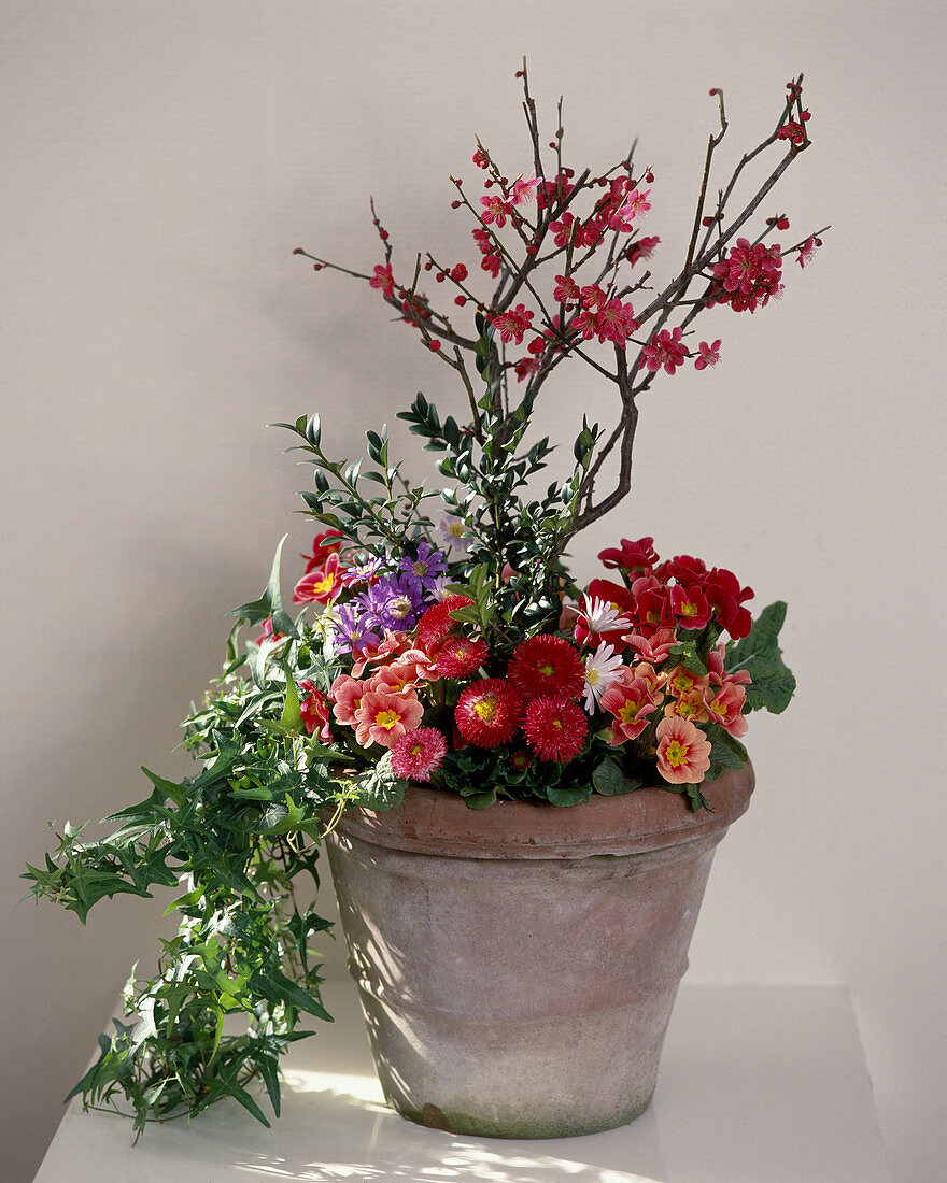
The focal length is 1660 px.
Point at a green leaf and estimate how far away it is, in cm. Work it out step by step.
Pixel: (764, 661)
Endpoints: (764, 608), (767, 710)
Size in pixels = √((767 − 764)² + (710 − 608)²) = 102 px
Real size ≈ 7.0 cm
Depth = focal length × real size ÷ size in pixels = 1660 × 7.0 ÷ 102 = 113.9 cm
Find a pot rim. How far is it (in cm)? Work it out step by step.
Pixel: (553, 821)
Endpoints: (340, 831), (745, 811)
Size in pixels = √((745 − 340)² + (831 − 811)²) = 405 px
Real size ≈ 25.3 cm
Depth = focal length × real size ÷ size in pixels = 1660 × 25.3 ÷ 405 = 103.7 cm
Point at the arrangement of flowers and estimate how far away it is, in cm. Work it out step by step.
Pixel: (451, 612)
Endpoints: (131, 1109), (800, 80)
Size in pixels = √((800 − 131)² + (1109 − 80)²) = 1227 px
Real size ≈ 80.6 cm
Depth = focal length × real size ÷ size in pixels = 1660 × 80.6 ÷ 1227 = 109.0 cm
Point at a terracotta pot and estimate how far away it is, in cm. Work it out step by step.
Pixel: (523, 949)
Endpoints: (375, 1049), (750, 789)
Size in pixels = √((750 − 375)² + (1049 − 789)²) = 456 px
Real size ≈ 29.6 cm
Depth = focal length × real size ÷ size in pixels = 1660 × 29.6 ÷ 456 = 107.8 cm
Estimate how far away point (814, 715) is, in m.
1.311
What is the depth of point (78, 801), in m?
1.319
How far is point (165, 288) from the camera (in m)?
1.272
